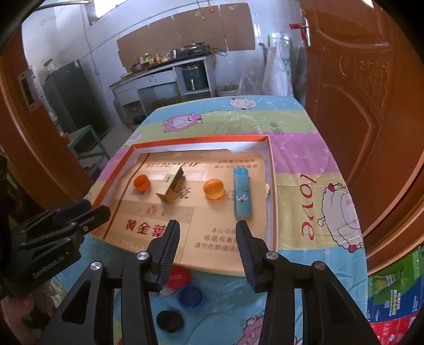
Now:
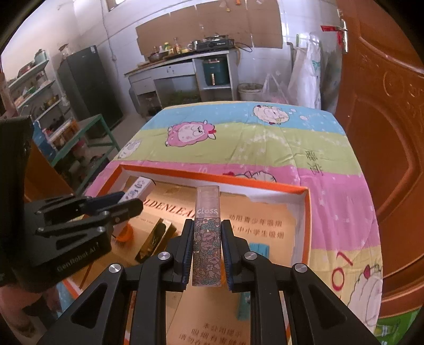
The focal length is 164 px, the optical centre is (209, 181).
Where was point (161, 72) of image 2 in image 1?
[144, 81]
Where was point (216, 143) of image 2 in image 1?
[203, 125]
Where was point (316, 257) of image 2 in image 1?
[283, 177]
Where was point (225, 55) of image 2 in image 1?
[202, 61]
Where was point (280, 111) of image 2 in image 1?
[250, 100]
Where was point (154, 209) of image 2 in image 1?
[164, 167]
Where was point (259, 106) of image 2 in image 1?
[233, 99]
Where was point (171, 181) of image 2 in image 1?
[174, 150]
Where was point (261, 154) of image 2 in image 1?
[237, 127]
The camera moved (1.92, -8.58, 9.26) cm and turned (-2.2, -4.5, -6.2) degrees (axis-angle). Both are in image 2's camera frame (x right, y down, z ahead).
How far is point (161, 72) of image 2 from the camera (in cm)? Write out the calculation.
In image 1: (144, 81)
Lens distortion: too large to triangulate
Depth ~ 132.7 cm
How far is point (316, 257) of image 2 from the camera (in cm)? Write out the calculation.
In image 1: (283, 177)
Lens distortion: too large to triangulate
Depth ~ 14.0 cm
